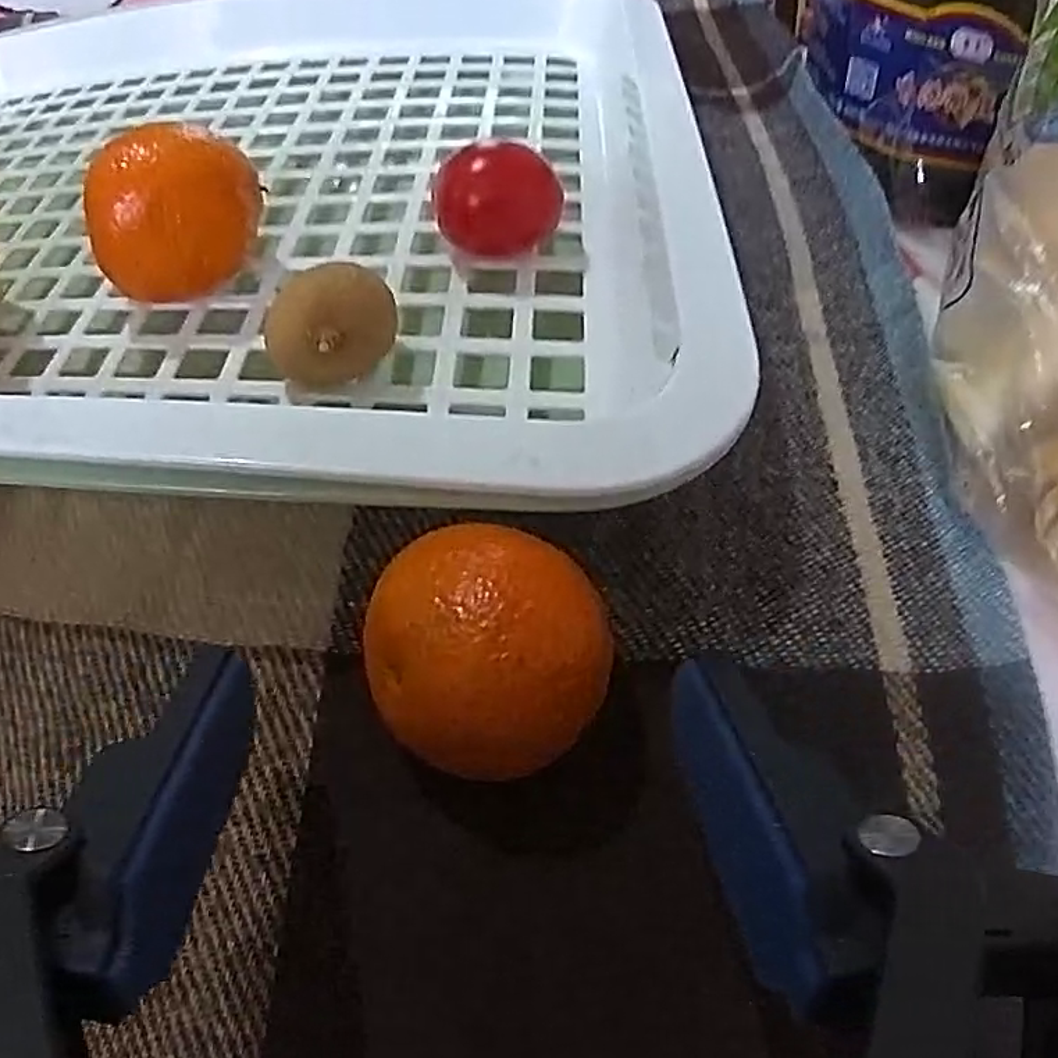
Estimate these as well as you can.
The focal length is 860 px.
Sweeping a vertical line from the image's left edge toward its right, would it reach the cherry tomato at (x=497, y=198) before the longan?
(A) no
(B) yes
(A)
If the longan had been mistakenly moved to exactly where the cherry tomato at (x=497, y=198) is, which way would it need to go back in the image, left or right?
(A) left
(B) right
(A)
